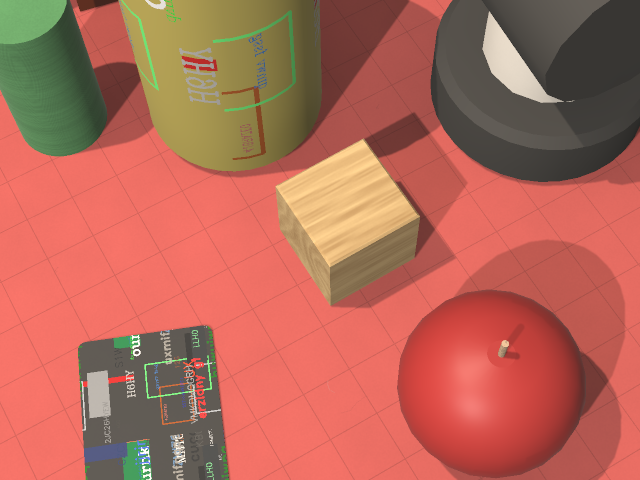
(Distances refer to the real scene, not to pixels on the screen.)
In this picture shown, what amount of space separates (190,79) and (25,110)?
82 mm

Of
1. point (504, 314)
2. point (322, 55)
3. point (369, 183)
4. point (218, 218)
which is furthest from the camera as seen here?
point (322, 55)

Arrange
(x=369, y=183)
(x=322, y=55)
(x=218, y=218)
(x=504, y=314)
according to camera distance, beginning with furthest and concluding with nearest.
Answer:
(x=322, y=55) → (x=218, y=218) → (x=369, y=183) → (x=504, y=314)

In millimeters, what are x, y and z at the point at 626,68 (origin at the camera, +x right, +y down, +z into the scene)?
(116, -65, 440)

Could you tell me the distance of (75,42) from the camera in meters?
0.454

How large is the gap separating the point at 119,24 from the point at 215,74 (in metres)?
0.126

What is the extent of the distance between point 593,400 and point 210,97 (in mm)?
189

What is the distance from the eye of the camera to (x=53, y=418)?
456mm

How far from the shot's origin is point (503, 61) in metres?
0.466

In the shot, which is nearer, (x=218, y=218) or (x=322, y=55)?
(x=218, y=218)

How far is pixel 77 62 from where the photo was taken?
46.2cm

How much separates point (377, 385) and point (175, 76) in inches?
5.63

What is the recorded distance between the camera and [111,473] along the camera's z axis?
0.445m

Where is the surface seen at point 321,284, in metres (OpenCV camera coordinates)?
(0.001, 0.018, 0.468)

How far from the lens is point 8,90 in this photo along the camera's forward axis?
463 millimetres

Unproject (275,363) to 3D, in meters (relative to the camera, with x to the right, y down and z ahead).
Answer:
(-0.018, 0.049, 0.464)

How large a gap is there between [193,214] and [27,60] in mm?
96

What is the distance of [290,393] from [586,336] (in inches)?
4.74

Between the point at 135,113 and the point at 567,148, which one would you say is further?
the point at 135,113

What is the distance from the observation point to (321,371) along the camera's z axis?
1.517ft

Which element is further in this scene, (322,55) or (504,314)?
(322,55)

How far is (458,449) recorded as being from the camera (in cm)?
40.3

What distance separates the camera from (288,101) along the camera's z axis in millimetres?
462
